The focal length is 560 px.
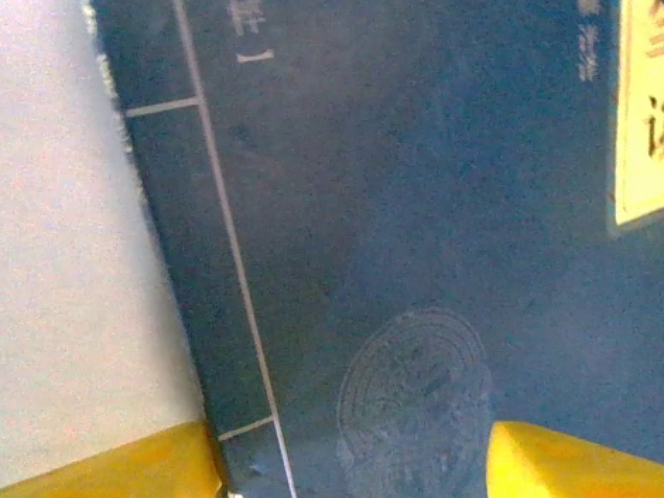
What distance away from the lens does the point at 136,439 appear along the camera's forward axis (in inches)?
3.52

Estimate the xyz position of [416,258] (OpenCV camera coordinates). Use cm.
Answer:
(1.4, 0.2, 9.3)

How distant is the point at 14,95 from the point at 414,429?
0.271 ft

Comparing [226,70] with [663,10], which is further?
[663,10]

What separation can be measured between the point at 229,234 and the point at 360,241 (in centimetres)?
2.1

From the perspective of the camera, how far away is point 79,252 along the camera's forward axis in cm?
7.9

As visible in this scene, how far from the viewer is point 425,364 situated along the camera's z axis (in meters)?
0.10

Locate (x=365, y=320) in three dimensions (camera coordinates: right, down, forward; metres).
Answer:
(0.006, 0.012, 0.092)

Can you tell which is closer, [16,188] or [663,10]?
[16,188]

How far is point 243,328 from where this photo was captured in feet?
0.28

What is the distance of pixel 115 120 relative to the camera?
0.08 metres

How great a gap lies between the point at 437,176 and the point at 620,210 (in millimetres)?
45

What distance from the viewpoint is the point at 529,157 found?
0.10 metres

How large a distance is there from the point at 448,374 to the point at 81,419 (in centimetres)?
6.2

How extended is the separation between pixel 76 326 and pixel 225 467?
0.03m

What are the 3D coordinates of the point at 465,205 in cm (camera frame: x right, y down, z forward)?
(2.3, -0.7, 9.4)

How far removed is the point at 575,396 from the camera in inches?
4.60

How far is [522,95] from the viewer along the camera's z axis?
3.66 inches

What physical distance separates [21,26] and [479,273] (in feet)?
0.26

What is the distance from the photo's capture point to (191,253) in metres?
0.08
